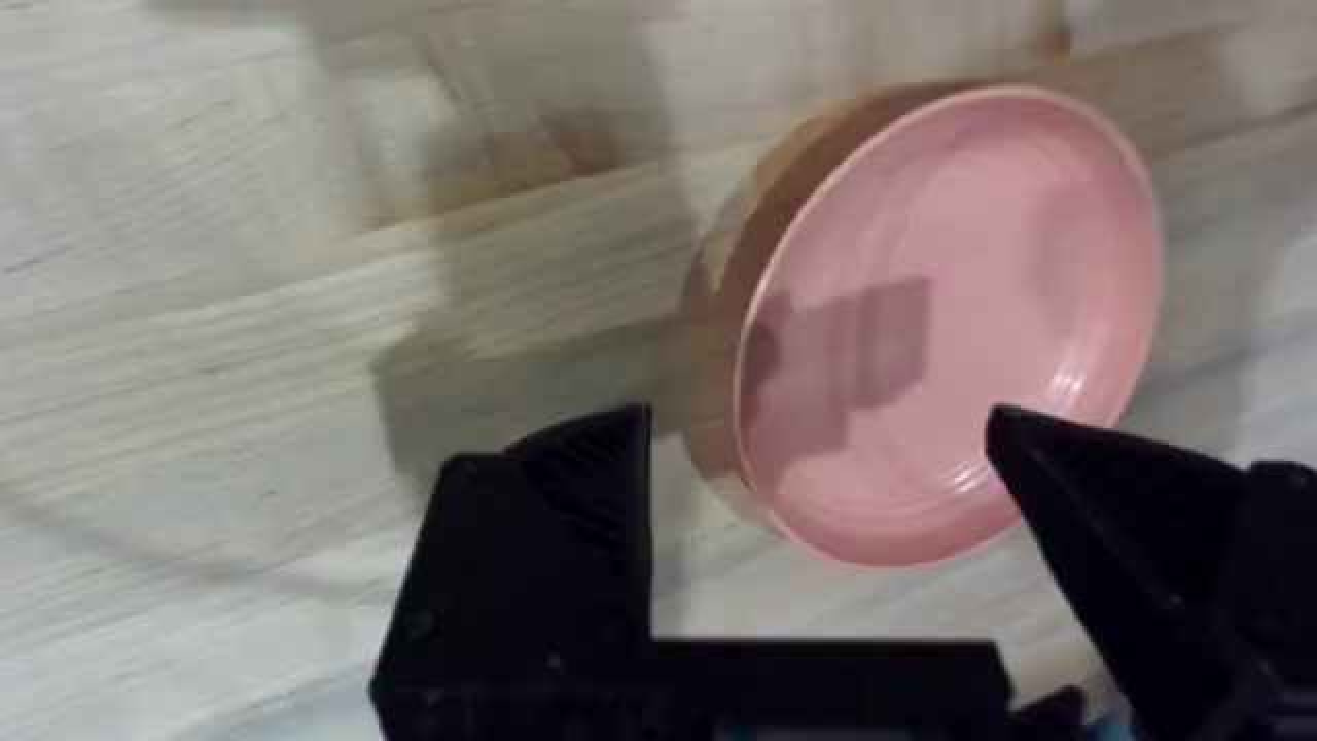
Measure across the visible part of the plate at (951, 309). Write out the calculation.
True size ≈ 17.4 cm
Edge pixels: (766, 508), (1126, 140)
Size in the image = √((1126 − 766)² + (508 − 140)²) = 515 px
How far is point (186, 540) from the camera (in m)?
0.22
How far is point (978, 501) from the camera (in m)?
0.31
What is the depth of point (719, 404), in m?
0.26
